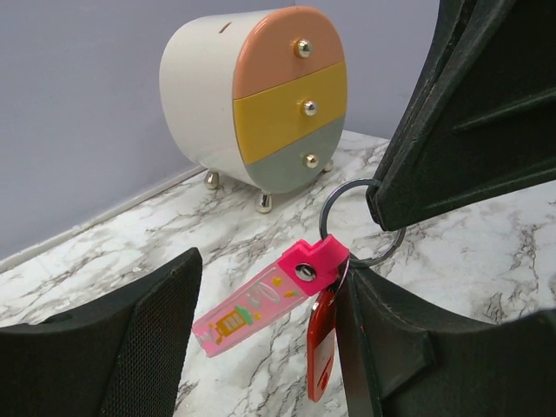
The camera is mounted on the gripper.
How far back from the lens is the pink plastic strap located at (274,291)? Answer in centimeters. Around 12.7 cm
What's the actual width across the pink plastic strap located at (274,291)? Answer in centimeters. Around 1.8 cm
